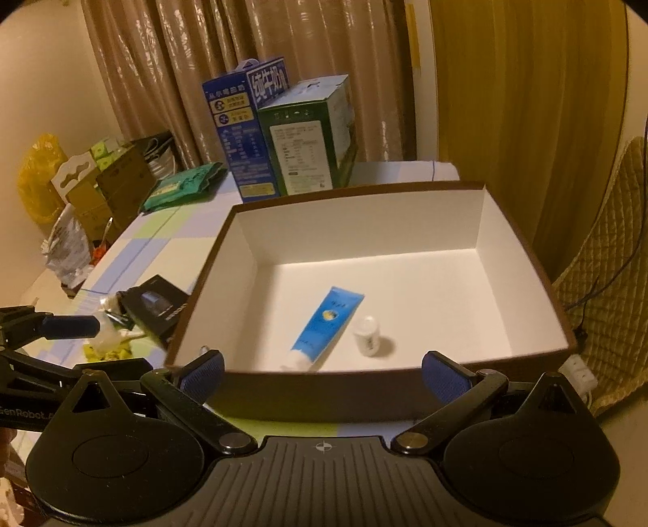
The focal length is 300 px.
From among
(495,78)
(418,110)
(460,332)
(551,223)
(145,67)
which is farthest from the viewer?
(145,67)

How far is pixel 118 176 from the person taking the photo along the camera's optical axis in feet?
3.616

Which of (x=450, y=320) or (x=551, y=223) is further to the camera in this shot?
(x=551, y=223)

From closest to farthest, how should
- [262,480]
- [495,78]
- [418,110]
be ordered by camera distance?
[262,480]
[495,78]
[418,110]

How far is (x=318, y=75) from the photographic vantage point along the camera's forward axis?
118.1 cm

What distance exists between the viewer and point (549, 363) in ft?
0.598

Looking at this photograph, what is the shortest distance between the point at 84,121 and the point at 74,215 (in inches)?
36.27

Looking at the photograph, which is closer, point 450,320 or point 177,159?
point 450,320

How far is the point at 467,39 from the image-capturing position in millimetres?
393

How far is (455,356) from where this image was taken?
0.305m

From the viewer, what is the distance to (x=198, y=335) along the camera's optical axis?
0.919 feet

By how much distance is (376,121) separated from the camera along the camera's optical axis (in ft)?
4.175

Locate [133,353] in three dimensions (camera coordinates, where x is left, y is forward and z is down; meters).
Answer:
(0.287, 0.388, 0.110)

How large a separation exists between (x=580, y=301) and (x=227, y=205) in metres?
0.873

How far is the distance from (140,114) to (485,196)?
6.726 feet

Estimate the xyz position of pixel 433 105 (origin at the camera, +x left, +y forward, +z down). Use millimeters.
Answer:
(-253, 576, -401)

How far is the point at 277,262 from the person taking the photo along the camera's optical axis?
45.4 centimetres

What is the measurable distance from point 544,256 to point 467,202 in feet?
1.884

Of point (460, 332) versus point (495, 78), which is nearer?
point (460, 332)

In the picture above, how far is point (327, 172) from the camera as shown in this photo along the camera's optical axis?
51.8 cm

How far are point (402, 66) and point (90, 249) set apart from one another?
5.258 feet

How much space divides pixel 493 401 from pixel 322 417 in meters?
0.222

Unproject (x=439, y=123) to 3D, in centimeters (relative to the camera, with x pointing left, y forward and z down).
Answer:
(-24.7, 54.5, -33.3)
